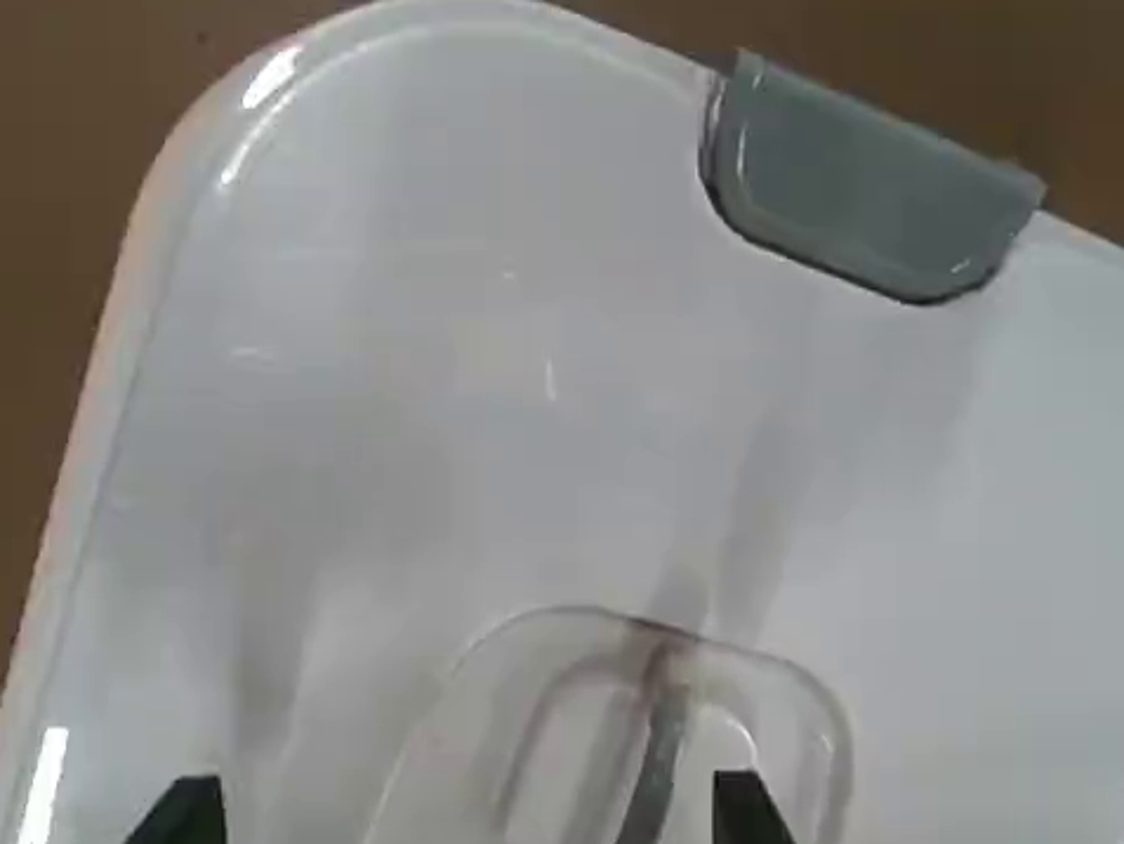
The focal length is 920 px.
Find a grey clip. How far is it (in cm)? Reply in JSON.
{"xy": [840, 185], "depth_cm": 16.6}
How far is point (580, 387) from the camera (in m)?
0.168
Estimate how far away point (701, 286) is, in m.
0.168
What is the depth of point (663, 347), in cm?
16.9
